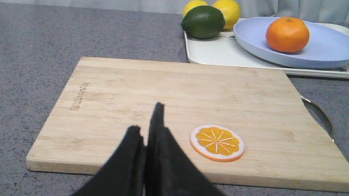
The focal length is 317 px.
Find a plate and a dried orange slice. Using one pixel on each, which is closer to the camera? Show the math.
Plate: at (333, 49), depth ≈ 62.2 cm
Dried orange slice: at (217, 142), depth ≈ 34.5 cm
Compare the depths: 34.5 < 62.2
Answer: dried orange slice
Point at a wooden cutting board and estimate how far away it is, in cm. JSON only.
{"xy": [138, 98], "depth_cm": 42.2}
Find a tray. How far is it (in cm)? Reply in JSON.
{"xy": [215, 53], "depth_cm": 60.4}
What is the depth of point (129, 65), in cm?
50.5
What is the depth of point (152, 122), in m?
0.128
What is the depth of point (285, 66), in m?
0.567
